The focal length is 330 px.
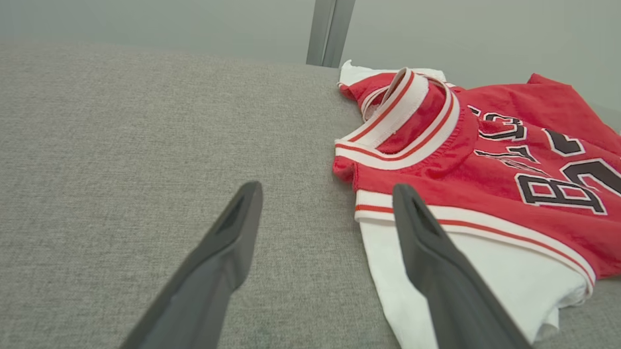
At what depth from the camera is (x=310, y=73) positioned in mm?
373

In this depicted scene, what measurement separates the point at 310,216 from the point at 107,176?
0.127 metres

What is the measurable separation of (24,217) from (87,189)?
3.2 centimetres

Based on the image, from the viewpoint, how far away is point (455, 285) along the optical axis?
6.7 cm

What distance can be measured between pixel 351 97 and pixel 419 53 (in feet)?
1.570

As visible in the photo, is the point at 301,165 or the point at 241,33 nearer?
the point at 301,165

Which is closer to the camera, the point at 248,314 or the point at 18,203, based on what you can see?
the point at 248,314

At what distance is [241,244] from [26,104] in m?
0.261

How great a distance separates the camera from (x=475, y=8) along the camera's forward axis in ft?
2.156

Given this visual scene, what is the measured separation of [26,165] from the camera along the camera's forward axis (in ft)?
0.639

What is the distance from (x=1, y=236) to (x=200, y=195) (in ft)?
0.326

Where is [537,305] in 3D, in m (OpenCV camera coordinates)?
(0.119, 0.069, 0.162)

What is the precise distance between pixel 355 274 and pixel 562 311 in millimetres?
129

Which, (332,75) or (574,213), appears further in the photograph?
(332,75)

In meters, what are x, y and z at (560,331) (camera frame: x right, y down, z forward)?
(0.143, 0.090, 0.174)

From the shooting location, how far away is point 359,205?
0.200 meters

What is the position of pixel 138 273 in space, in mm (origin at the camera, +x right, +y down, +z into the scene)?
(-85, 49, 158)

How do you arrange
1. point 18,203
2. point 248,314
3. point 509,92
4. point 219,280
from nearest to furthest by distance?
point 219,280, point 248,314, point 18,203, point 509,92

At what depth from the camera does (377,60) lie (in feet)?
2.332

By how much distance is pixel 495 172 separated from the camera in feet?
0.784

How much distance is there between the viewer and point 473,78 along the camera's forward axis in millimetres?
766

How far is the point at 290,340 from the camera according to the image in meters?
0.149

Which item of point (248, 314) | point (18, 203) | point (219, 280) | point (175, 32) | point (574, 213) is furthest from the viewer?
point (175, 32)
